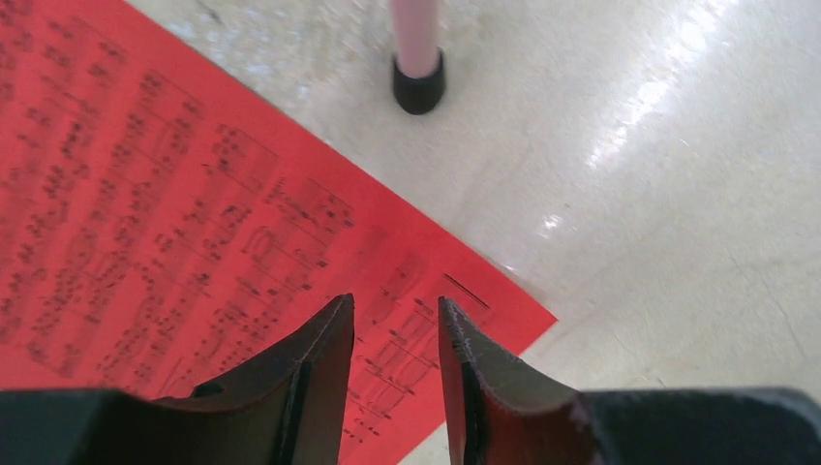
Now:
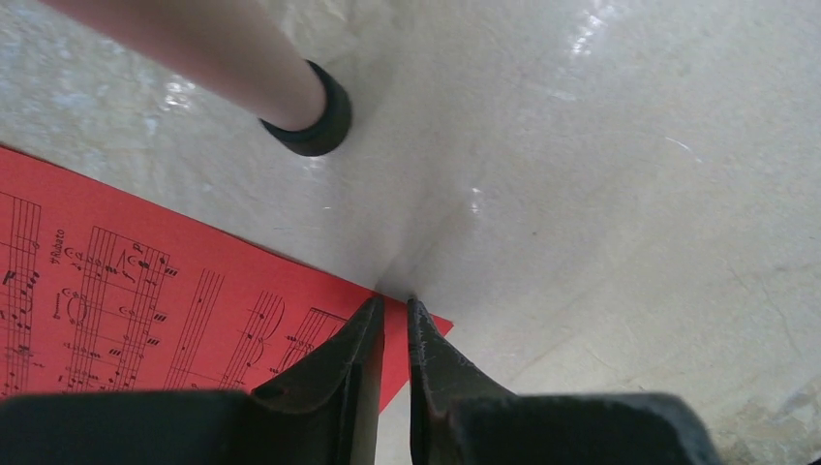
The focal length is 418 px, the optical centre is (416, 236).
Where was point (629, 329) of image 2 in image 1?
[646, 311]
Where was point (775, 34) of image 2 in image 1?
[742, 62]
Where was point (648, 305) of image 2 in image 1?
[662, 287]
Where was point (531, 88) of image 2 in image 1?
[569, 87]
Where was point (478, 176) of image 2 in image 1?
[527, 151]
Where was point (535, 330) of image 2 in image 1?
[564, 302]
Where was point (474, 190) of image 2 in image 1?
[523, 162]
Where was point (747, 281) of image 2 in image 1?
[747, 272]
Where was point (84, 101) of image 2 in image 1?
[265, 70]
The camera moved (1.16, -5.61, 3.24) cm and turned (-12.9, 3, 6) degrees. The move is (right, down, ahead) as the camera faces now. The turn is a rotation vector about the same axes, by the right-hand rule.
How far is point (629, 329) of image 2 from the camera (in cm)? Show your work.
Same point in image 1: (646, 311)
Lens distortion: small
With the camera's turn undone = (646, 311) rotated by (12.9, -3, -6) degrees = (618, 193)
Shift in y = 193 - 329 = -136 px
Pixels from centre = 193 - 236 = -43 px
Depth = (focal length * move down - pixels from centre * move ahead) / shift = (418 * (-5.61) - (-43) * 3.24) / (-136) = (-2344.98 - (-139.32)) / (-136) = -2205.66 / (-136) = 16.2 cm
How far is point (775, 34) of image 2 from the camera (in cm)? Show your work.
Same point in image 1: (742, 62)
Lens distortion: small
With the camera's turn undone = (742, 62) rotated by (12.9, -3, -6) degrees = (724, -89)
Shift in y = -89 - 34 = -123 px
Pixels from centre = -89 - 236 = -325 px
Depth = (focal length * move down - pixels from centre * move ahead) / shift = (418 * (-5.61) - (-325) * 3.24) / (-123) = (-2344.98 - (-1053)) / (-123) = -1291.98 / (-123) = 10.5 cm
